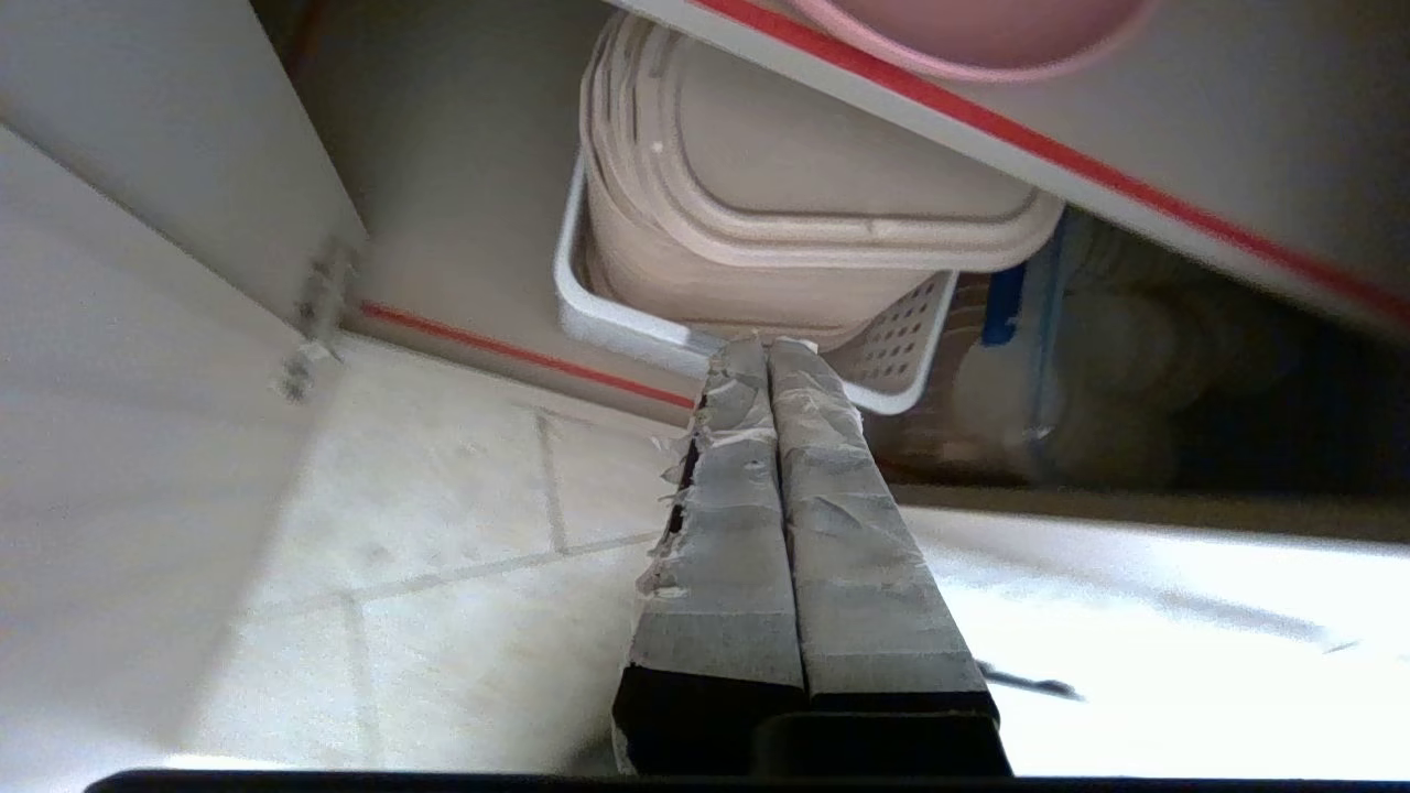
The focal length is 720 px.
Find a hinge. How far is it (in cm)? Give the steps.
Pixel: (321, 304)
Endpoints: (299, 402), (340, 243)
Apparent span = sqrt((340 - 299)**2 + (402 - 243)**2) = 164 px
Actual span ~ 11.4 cm
Depth = focal length * actual span / apparent span = 720 * 11.4 / 164 = 50.0 cm
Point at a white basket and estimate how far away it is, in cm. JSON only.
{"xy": [884, 359], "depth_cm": 51.8}
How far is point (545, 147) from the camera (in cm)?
61.1
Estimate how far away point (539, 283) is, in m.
0.612
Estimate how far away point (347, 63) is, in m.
0.565
